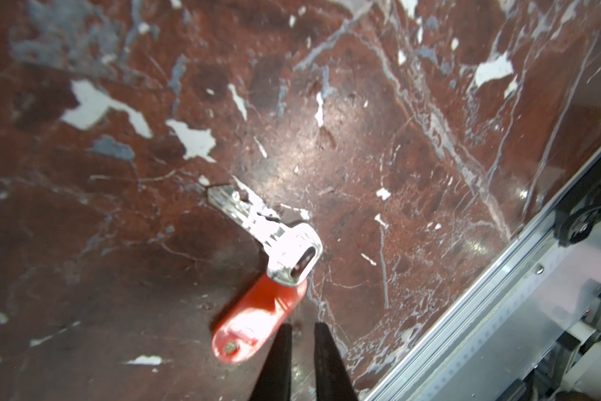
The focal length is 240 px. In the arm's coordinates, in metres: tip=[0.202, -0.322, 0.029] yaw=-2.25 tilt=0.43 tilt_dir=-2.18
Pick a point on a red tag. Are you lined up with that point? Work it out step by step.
Red tag: pixel (252, 321)
Spot straight below the gripper: (289, 312)
Offset right in the picture ≈ -0.016 m
Offset up in the picture ≈ 0.001 m
Picture right, in the arm's axes = (cos(yaw), sin(yaw)) = (cos(-2.25), sin(-2.25)) = (-0.628, -0.778)
Picture up, in the arm's axes = (-sin(yaw), cos(yaw)) = (0.778, -0.628)
Move = offset right * picture right + offset up * picture up = -0.016 * (-0.628, -0.778) + 0.001 * (0.778, -0.628) = (0.011, 0.012) m
Goal = tip + move = (0.202, -0.322) + (0.011, 0.012) = (0.213, -0.310) m
Distance to move = sqrt(0.011^2 + 0.012^2) = 0.016 m
Lined up (within 0.02 m)? 0.016 < 0.02, so yes
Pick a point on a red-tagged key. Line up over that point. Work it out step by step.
Red-tagged key: pixel (277, 247)
Spot straight below the gripper: (289, 312)
Offset right in the picture ≈ -0.001 m
Offset up in the picture ≈ 0.029 m
Picture right, in the arm's axes = (cos(yaw), sin(yaw)) = (cos(-2.25), sin(-2.25)) = (-0.628, -0.778)
Picture up, in the arm's axes = (-sin(yaw), cos(yaw)) = (0.778, -0.628)
Move = offset right * picture right + offset up * picture up = -0.001 * (-0.628, -0.778) + 0.029 * (0.778, -0.628) = (0.023, -0.017) m
Goal = tip + move = (0.202, -0.322) + (0.023, -0.017) = (0.225, -0.339) m
Distance to move = sqrt(0.023^2 + (-0.017)^2) = 0.029 m
Lined up before moving (within 0.02 m)? 0.029 >= 0.02, so no
